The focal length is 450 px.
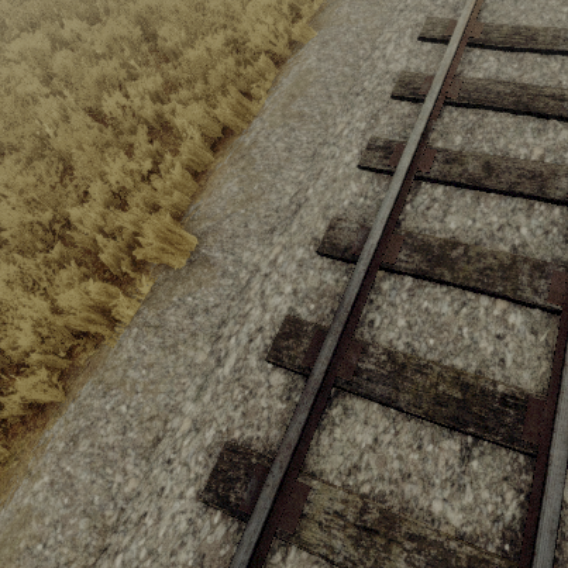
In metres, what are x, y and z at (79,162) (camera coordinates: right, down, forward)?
(-2.47, -1.52, 5.92)

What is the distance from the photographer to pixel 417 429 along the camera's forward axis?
2.96 meters

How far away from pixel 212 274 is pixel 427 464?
2.42m

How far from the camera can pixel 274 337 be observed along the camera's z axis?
3.58 meters

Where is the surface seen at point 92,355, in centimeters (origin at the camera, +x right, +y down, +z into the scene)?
(-175, 65, 456)

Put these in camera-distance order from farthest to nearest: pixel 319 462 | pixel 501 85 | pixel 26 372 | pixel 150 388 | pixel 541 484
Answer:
pixel 26 372, pixel 501 85, pixel 150 388, pixel 319 462, pixel 541 484

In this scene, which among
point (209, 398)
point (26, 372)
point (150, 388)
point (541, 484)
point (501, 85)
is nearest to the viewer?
point (541, 484)

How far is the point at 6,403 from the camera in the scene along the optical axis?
4667mm

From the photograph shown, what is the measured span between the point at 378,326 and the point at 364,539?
1.39 m

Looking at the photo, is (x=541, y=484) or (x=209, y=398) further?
(x=209, y=398)

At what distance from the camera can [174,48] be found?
6.78 metres

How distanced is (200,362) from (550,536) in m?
2.67

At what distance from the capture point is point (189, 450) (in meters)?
3.38

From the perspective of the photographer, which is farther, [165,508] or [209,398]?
[209,398]

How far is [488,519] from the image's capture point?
261 centimetres

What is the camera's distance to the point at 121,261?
4889 millimetres

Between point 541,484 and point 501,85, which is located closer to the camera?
point 541,484

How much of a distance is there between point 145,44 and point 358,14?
3706 millimetres

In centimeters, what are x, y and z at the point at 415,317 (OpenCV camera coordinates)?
(100, 25, 332)

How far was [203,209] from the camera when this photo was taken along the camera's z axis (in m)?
4.74

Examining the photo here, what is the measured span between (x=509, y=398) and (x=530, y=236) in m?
1.35

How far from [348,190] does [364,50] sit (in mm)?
2322

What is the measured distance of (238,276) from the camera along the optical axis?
4.13 meters
